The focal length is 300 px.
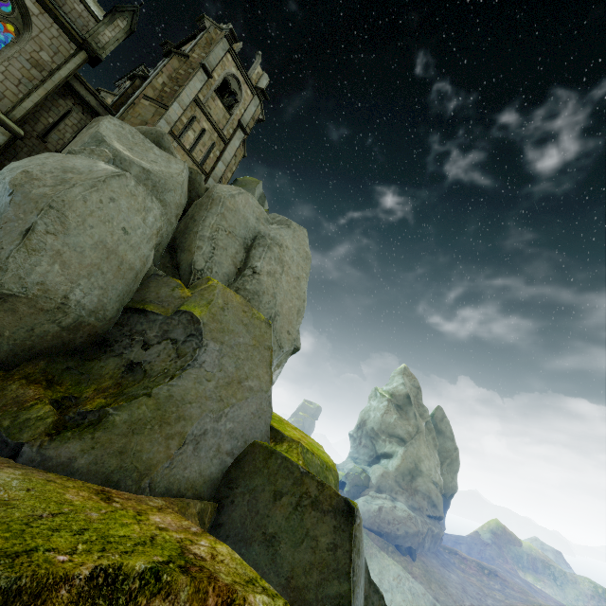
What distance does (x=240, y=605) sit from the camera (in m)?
3.74

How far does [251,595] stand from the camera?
3.95 metres

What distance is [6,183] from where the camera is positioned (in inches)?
310

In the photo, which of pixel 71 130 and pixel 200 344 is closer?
pixel 200 344

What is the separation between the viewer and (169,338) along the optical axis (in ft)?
30.4

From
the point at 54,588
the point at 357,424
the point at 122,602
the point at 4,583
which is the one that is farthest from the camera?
the point at 357,424

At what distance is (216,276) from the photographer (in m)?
14.4

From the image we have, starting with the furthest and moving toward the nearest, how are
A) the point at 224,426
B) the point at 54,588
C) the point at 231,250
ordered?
the point at 231,250
the point at 224,426
the point at 54,588

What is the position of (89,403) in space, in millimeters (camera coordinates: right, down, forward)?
(-5103, 2410, 7242)

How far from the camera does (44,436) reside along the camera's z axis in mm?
6195

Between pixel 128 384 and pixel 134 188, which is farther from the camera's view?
pixel 134 188

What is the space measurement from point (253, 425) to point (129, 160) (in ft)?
35.8

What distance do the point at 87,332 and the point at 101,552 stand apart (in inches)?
257

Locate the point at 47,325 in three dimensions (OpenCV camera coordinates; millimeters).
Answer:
(-6560, 572, 7789)

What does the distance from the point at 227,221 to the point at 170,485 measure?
1175 cm

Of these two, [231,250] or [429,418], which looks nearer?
[231,250]

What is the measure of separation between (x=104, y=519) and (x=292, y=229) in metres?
16.8

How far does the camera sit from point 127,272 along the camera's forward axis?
9406 millimetres

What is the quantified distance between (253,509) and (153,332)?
18.7 feet

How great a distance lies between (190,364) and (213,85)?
21081 mm

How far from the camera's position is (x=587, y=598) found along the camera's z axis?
46.6 metres

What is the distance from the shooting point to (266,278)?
52.2 feet

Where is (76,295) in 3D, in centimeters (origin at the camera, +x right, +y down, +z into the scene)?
(-605, -19, 808)
